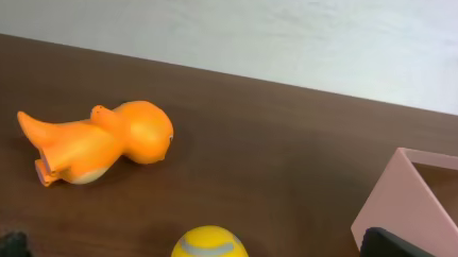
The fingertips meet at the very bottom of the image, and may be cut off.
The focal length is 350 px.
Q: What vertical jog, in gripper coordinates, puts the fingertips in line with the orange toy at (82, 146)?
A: Down by 7.8 centimeters
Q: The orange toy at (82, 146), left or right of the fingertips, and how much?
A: Left by 10.4 centimeters
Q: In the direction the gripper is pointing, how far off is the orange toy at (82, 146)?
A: Approximately 19.6 centimeters
